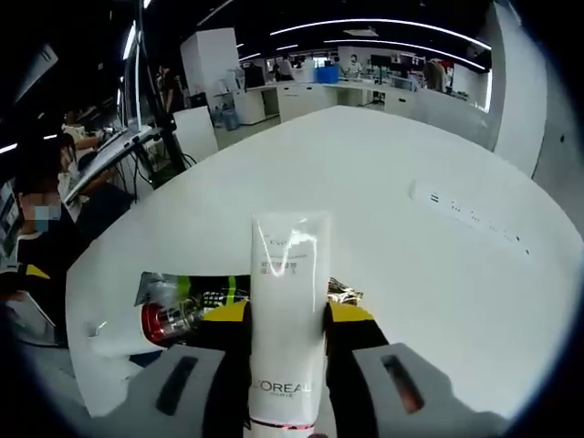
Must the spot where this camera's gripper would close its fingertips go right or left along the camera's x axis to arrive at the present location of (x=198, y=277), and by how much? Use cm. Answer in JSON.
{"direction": "left", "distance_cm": 10.9}

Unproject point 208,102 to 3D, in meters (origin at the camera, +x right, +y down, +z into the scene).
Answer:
(-1.688, -2.378, 3.175)

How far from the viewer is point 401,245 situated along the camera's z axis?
0.622 feet

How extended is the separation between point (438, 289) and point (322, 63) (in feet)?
17.50

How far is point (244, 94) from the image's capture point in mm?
2786

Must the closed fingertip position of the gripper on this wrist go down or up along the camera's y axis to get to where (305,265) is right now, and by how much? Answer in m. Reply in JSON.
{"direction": "up", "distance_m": 0.030}

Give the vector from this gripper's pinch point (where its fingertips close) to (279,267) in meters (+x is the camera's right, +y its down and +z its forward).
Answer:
(-0.017, -0.029, -0.028)

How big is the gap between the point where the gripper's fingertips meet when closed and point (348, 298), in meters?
0.05

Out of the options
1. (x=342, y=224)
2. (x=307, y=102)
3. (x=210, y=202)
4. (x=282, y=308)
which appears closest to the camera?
(x=282, y=308)

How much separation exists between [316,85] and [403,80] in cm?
155.9

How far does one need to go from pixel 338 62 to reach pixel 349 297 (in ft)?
17.57

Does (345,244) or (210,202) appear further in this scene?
(210,202)

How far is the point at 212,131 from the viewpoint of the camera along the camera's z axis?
168.5cm

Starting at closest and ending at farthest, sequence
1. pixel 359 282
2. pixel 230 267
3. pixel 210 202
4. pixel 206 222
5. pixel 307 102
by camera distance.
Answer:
pixel 359 282
pixel 230 267
pixel 206 222
pixel 210 202
pixel 307 102

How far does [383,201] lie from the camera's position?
24.6cm

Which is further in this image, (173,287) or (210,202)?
(210,202)

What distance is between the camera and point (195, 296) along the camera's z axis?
0.545 feet

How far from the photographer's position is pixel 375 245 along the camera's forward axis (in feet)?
0.64

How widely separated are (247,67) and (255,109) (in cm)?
85.1

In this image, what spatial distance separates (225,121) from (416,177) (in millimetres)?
3591

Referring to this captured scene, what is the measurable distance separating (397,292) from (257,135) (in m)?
0.52

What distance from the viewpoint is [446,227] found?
0.19 metres

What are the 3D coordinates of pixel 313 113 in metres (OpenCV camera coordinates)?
(0.088, -0.403, 0.659)

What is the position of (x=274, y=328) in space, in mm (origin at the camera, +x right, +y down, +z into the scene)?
(-9, 62, 94)

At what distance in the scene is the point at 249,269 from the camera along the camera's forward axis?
0.630 ft

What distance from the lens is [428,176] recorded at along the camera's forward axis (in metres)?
0.28
